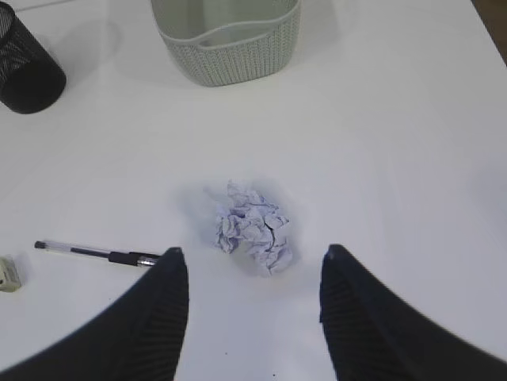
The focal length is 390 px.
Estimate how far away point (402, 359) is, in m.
0.06
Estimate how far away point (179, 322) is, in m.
0.11
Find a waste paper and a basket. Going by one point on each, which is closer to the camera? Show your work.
Waste paper: pixel (252, 226), depth: about 33.5 cm
Basket: pixel (230, 55), depth: about 39.9 cm
Depths: 33.5 < 39.9
Closer to the camera: waste paper
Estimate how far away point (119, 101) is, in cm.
47.0
